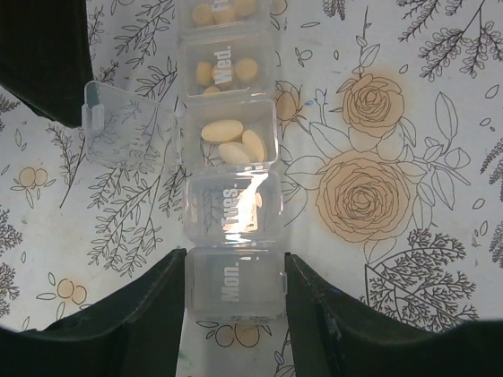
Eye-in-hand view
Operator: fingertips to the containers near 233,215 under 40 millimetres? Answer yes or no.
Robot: Yes.
